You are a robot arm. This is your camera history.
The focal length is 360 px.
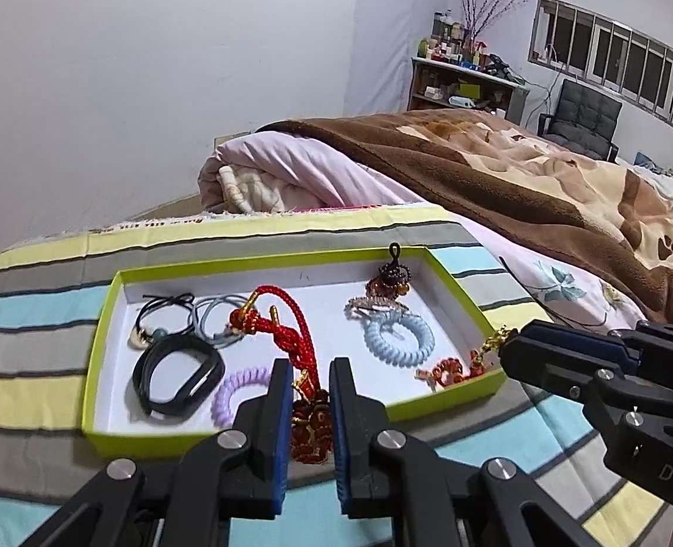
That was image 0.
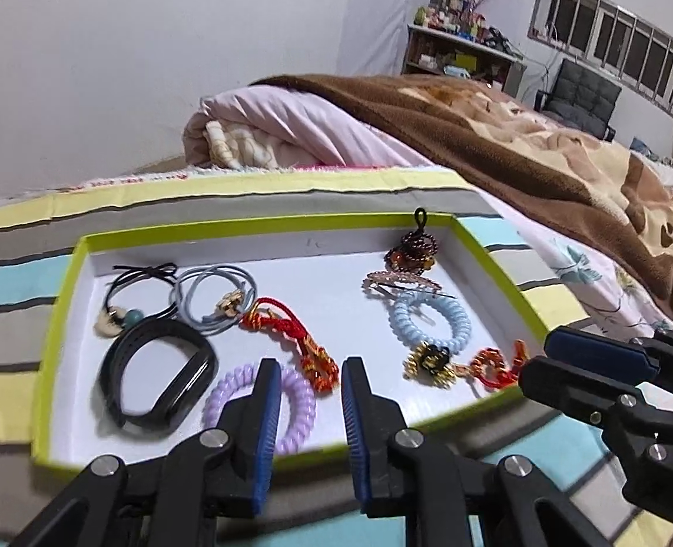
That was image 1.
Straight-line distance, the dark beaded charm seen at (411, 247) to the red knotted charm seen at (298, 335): 11.6 centimetres.
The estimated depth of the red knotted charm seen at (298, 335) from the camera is 19.7 centimetres.
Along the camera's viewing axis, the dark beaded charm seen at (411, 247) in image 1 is 26.5 centimetres out.
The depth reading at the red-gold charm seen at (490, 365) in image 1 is 20.9 centimetres.
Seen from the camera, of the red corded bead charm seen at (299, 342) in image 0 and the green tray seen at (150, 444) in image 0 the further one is the green tray.
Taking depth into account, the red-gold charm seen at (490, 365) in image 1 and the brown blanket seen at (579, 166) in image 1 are 76.4 centimetres apart.
